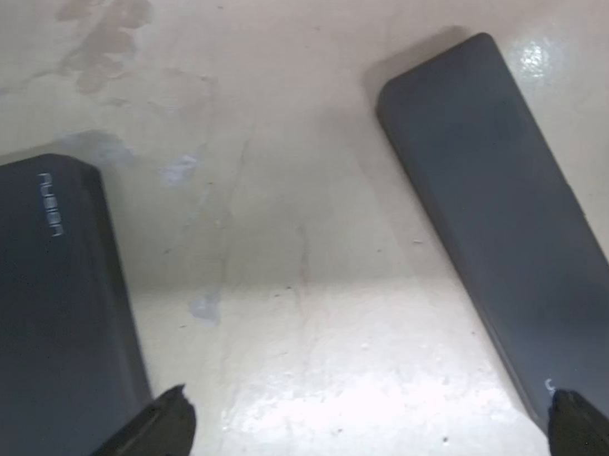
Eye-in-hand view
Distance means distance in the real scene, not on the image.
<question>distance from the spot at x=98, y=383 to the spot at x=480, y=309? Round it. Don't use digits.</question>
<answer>Eighteen centimetres.</answer>
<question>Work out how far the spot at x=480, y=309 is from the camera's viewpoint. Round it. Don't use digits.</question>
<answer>Eighteen centimetres.</answer>
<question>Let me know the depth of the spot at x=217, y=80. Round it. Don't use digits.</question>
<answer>Twenty-one centimetres.</answer>
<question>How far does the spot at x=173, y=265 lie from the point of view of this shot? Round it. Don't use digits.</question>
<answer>Twenty-one centimetres.</answer>
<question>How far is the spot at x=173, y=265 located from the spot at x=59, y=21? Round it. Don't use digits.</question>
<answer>Thirteen centimetres.</answer>
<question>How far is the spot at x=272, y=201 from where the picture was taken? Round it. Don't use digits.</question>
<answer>Twenty-one centimetres.</answer>
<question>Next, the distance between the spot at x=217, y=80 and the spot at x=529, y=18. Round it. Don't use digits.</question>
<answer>Eighteen centimetres.</answer>
